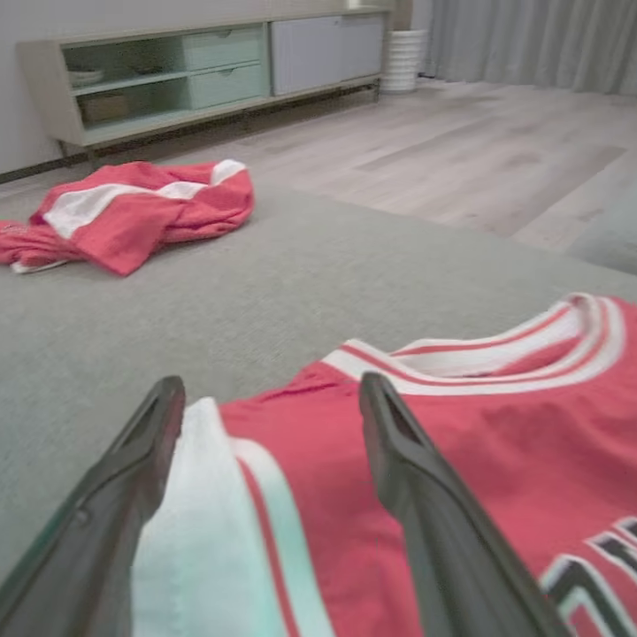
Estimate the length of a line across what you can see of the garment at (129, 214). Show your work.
Actual span ≈ 23.2 cm
Edges: (7, 263), (246, 169)
Span in pixels = sqrt((246 - 7)^2 + (263 - 169)^2) = 257 px
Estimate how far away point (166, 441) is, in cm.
9.3
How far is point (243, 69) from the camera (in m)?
2.024
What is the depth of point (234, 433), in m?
0.172
